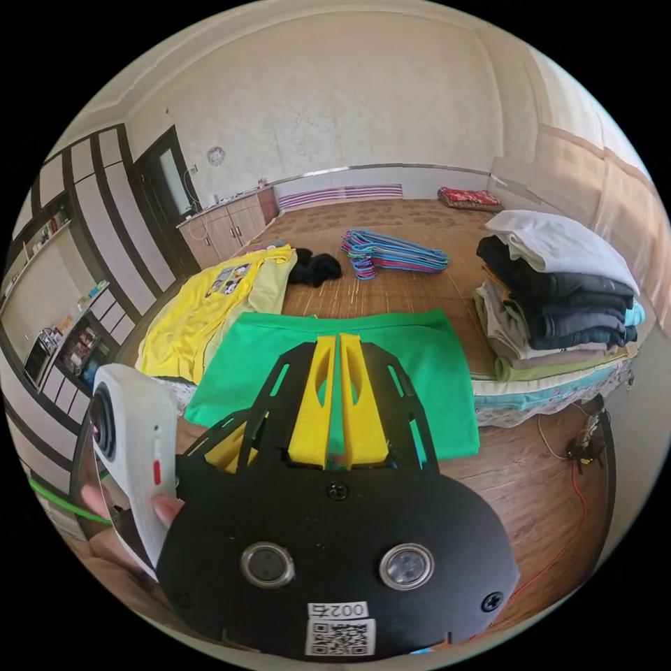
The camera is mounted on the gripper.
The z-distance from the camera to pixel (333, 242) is 1.032 meters.
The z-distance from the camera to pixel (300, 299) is 0.688 meters.
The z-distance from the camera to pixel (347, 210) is 1.573 meters.
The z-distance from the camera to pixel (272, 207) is 1.824 meters.
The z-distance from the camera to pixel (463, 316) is 0.534 meters.
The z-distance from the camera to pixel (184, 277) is 2.555 meters.
